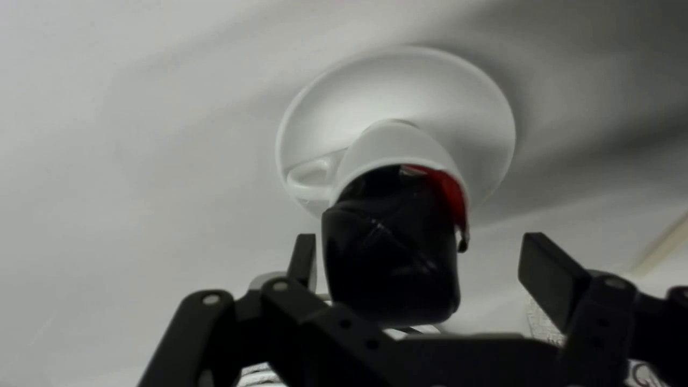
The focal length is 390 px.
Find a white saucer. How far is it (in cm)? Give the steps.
Location: (416, 85)
Edges: (288, 106), (515, 138)
Span in the image = sqrt((515 - 288)^2 + (138 - 106)^2) = 229 px
True span: about 11.1 cm
Distance from the camera = focal length * true span / span in the image = 390 * 11.1 / 229 = 18.9 cm
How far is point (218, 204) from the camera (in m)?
0.250
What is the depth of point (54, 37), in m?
0.175
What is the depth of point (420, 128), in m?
0.191
